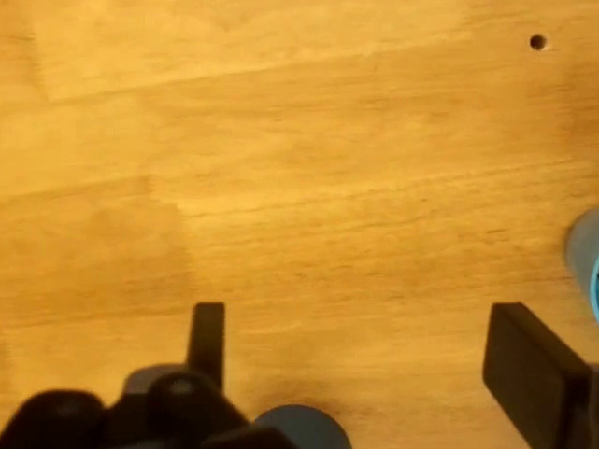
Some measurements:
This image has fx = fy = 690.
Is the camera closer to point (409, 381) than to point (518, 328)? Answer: No
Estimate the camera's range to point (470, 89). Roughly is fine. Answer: The estimated depth of point (470, 89) from the camera is 43 cm.
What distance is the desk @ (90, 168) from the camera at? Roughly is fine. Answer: The estimated depth of the desk @ (90, 168) from the camera is 46 cm.
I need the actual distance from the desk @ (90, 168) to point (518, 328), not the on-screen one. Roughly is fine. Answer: Straight-line distance, the desk @ (90, 168) to point (518, 328): 36 cm.
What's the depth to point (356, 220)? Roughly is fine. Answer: Measured from the camera, point (356, 220) is 45 cm away.
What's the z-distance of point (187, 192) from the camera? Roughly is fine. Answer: The distance from the camera to point (187, 192) comes out to 46 cm.
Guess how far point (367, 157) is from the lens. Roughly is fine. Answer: Point (367, 157) sits 44 cm from the camera.
